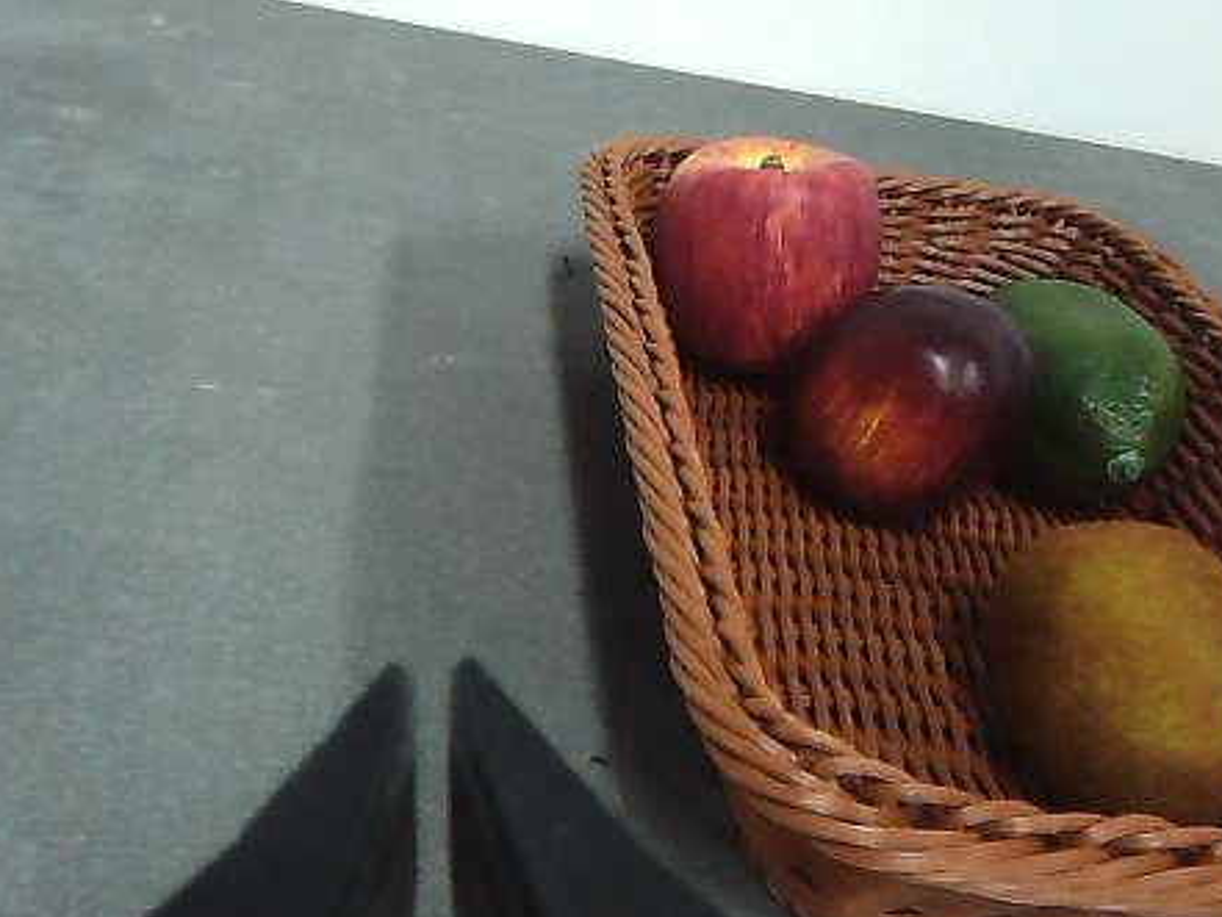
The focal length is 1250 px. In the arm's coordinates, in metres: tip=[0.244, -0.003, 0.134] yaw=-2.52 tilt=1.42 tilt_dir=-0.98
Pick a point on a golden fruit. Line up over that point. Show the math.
Golden fruit: at (1143, 666)
Where the gripper would land: below the picture
Error right in the picture ≈ 0.146 m
Error up in the picture ≈ 0.094 m
Picture right, in the arm's axes = (cos(yaw), sin(yaw)) = (cos(-2.52), sin(-2.52)) = (-0.813, -0.582)
Picture up, in the arm's axes = (-sin(yaw), cos(yaw)) = (0.582, -0.813)
Move = error right × picture right + error up × picture up = 0.146 × (-0.813, -0.582) + 0.094 × (0.582, -0.813) = (-0.064, -0.161) m
New position = tip + move = (0.244, -0.003) + (-0.064, -0.161) = (0.180, -0.164) m
Length of the move = √((-0.064)² + (-0.161)²) = 0.173 m
Lined up to begin with (within 0.02 m)? 0.173 ≥ 0.02, so no
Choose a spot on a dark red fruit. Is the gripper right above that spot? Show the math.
Dark red fruit: at (907, 392)
Where the gripper would land: below the picture
Error right in the picture ≈ 0.130 m
Error up in the picture ≈ 0.188 m
Picture right, in the arm's axes = (cos(yaw), sin(yaw)) = (cos(-2.52), sin(-2.52)) = (-0.813, -0.582)
Picture up, in the arm's axes = (-sin(yaw), cos(yaw)) = (0.582, -0.813)
Move = error right × picture right + error up × picture up = 0.130 × (-0.813, -0.582) + 0.188 × (0.582, -0.813) = (0.004, -0.229) m
New position = tip + move = (0.244, -0.003) + (0.004, -0.229) = (0.248, -0.232) m
Length of the move = √(0.004² + (-0.229)²) = 0.229 m
Lined up (within 0.02 m)? 0.229 ≥ 0.02, so no
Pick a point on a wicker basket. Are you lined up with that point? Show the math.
Wicker basket: at (721, 561)
Where the gripper would land: below the picture
Error right in the picture ≈ 0.061 m
Error up in the picture ≈ 0.099 m
Picture right, in the arm's axes = (cos(yaw), sin(yaw)) = (cos(-2.52), sin(-2.52)) = (-0.813, -0.582)
Picture up, in the arm's axes = (-sin(yaw), cos(yaw)) = (0.582, -0.813)
Move = error right × picture right + error up × picture up = 0.061 × (-0.813, -0.582) + 0.099 × (0.582, -0.813) = (0.008, -0.116) m
New position = tip + move = (0.244, -0.003) + (0.008, -0.116) = (0.252, -0.119) m
Length of the move = √(0.008² + (-0.116)²) = 0.116 m
Lined up (within 0.02 m)? 0.116 ≥ 0.02, so no
